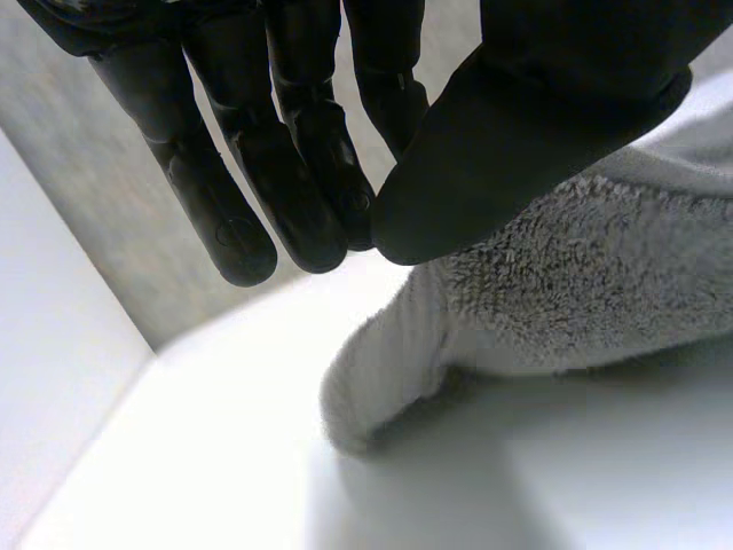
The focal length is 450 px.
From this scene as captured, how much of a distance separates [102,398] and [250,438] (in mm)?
284

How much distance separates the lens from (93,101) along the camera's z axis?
59.0 centimetres

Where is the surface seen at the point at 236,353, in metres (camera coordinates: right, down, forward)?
(-0.156, 0.089, 0.535)

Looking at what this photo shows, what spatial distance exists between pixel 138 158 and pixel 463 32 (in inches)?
19.24

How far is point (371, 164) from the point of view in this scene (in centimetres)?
66.4

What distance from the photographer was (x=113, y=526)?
1.094ft

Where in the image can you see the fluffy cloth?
[573, 287]

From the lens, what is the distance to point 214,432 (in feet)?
1.29

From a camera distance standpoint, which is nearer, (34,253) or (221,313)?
(34,253)

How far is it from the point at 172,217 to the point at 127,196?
0.212 feet

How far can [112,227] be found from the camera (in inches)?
25.06

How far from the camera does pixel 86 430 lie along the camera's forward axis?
19.42 inches

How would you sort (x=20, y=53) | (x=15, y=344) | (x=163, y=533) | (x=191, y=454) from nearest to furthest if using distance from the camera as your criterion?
(x=163, y=533) → (x=191, y=454) → (x=15, y=344) → (x=20, y=53)

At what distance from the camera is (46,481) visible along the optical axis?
424 millimetres

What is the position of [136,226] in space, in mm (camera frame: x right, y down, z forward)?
(-331, -75, 641)

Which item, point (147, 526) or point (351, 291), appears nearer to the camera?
point (147, 526)

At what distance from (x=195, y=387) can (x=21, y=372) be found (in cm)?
17.1

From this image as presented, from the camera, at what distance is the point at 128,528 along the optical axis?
323mm
